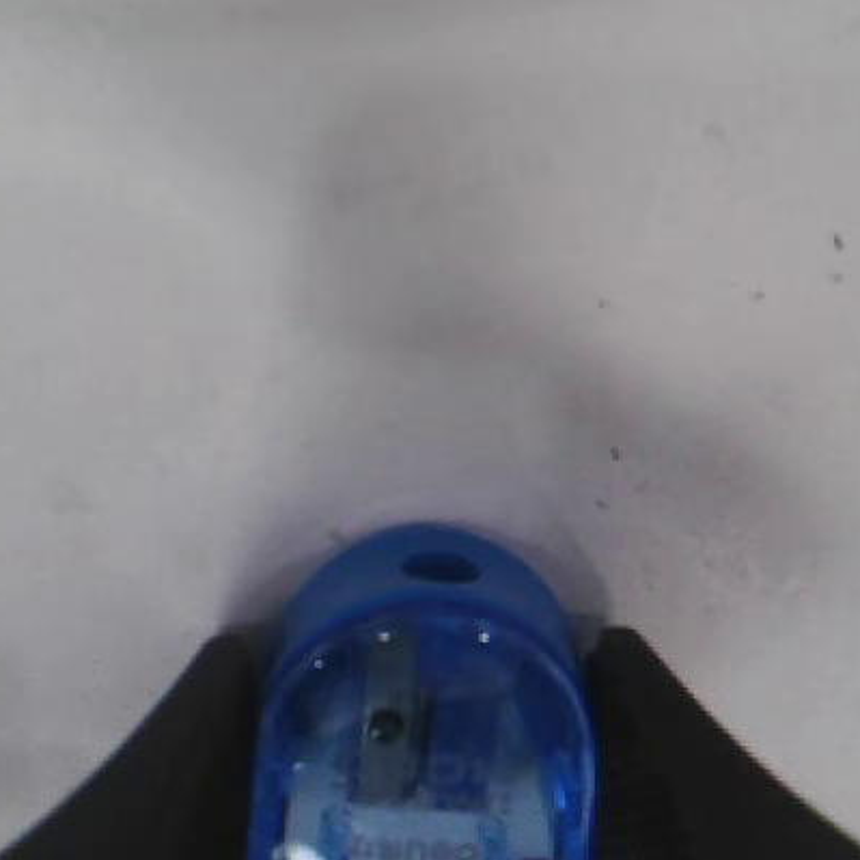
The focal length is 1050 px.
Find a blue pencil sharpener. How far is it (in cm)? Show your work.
Position in the image: (427, 781)
Edges: (263, 709), (591, 737)
Size in pixels = √((591 − 263)² + (737 − 709)²) = 329 px
Actual size ≈ 3.2 cm
Distance from the camera = focal length × actual size / size in pixels = 1050 × 3.2 / 329 = 10.2 cm
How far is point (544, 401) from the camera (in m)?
0.114
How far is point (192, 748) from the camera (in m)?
0.091
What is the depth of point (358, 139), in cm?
10.4
